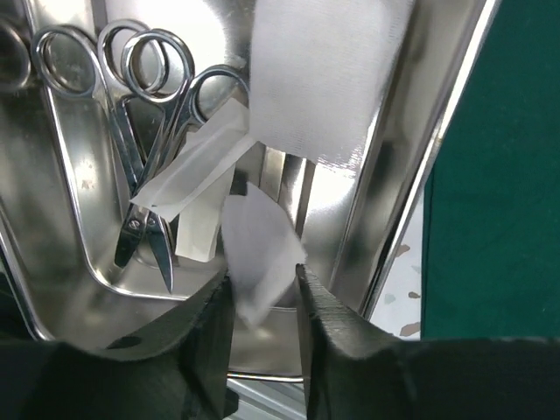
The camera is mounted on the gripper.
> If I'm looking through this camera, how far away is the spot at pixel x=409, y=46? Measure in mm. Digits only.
125
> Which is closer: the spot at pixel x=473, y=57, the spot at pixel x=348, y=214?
spot at pixel x=473, y=57
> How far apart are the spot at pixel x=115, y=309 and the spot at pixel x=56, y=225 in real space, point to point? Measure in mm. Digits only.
63
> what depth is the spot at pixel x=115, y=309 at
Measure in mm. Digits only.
203
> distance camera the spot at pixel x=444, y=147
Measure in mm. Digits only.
158
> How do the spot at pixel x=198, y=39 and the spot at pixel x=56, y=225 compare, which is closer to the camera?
spot at pixel x=198, y=39
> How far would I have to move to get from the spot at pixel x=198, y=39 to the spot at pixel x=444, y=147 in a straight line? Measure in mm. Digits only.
117
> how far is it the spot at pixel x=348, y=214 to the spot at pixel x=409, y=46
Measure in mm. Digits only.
83
